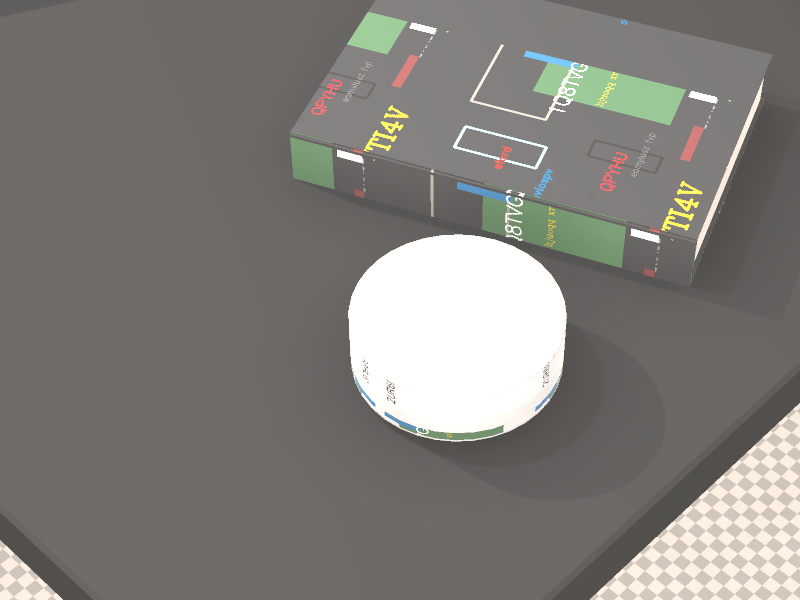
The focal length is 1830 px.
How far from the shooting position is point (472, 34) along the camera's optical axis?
83.4 cm

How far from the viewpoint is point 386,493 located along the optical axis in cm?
69.7

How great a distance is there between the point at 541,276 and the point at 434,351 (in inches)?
2.25

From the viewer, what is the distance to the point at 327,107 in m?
0.802

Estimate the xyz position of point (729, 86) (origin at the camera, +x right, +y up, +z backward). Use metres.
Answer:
(0.145, 0.094, -0.807)

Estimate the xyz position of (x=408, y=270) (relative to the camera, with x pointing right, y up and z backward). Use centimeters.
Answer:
(0.3, 1.2, -72.6)

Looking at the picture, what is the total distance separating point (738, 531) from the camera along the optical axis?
5.276 feet

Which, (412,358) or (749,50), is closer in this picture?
(412,358)

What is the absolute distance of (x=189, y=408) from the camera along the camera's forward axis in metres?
0.726

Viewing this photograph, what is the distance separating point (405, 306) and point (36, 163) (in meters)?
0.208

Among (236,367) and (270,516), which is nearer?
(270,516)

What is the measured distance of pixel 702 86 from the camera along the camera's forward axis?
0.807 meters

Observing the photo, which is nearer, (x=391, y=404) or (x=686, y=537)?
(x=391, y=404)

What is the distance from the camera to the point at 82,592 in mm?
675

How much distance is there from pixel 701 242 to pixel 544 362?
119 mm

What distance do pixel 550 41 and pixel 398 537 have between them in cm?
26.1

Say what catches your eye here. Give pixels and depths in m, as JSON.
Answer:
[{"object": "can", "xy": [457, 337], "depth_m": 0.702}]

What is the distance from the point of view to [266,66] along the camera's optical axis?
0.863 m
